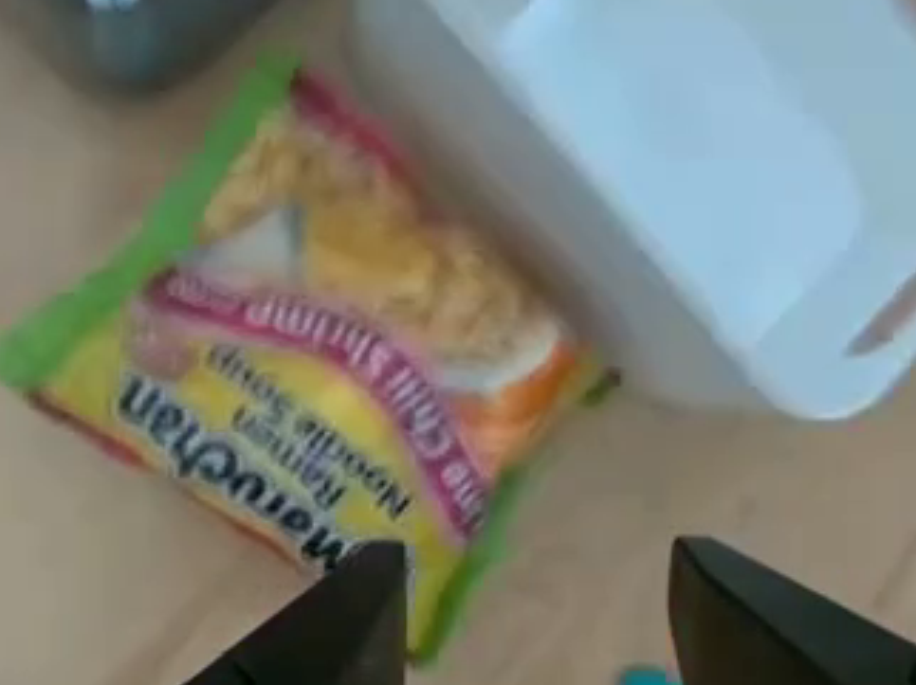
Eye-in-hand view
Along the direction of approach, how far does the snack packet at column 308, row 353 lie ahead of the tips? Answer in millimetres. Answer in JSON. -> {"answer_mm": 143}
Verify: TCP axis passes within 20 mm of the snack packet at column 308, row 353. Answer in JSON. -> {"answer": false}
